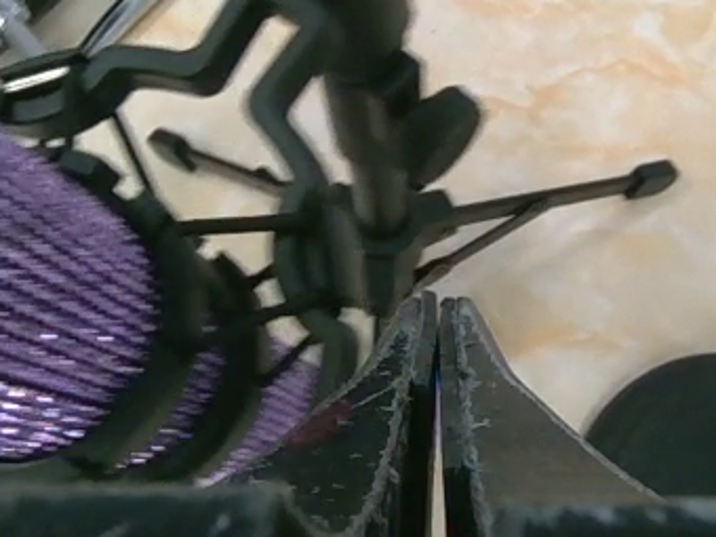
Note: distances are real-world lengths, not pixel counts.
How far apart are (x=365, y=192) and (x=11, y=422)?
0.14m

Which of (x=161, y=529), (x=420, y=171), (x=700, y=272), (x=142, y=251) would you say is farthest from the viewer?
(x=700, y=272)

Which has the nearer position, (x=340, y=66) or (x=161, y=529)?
(x=161, y=529)

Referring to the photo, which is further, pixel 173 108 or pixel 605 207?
pixel 173 108

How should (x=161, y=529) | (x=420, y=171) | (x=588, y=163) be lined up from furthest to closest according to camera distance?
(x=588, y=163) → (x=420, y=171) → (x=161, y=529)

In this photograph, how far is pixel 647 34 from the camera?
36.8cm

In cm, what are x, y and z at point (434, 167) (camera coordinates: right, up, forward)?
(1.7, 2.2, 19.3)

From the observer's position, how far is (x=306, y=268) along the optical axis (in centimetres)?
15.6

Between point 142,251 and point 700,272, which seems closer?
point 142,251

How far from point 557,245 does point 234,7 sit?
20.7 centimetres

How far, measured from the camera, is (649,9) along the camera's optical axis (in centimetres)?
37.2

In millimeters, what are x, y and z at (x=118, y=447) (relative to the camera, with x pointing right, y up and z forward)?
(-33, -25, 137)

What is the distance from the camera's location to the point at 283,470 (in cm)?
8.2

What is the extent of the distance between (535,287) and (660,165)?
0.215 feet

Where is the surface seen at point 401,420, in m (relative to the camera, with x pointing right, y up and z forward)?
(0.005, -0.015, 0.094)

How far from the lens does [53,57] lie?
0.16 meters

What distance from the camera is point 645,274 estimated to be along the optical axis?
329mm

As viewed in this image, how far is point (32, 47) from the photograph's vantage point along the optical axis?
0.37m

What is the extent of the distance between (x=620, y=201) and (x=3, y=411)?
269mm

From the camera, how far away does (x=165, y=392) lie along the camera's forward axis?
0.457 feet

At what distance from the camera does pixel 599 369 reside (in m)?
0.32

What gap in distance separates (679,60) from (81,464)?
0.30m
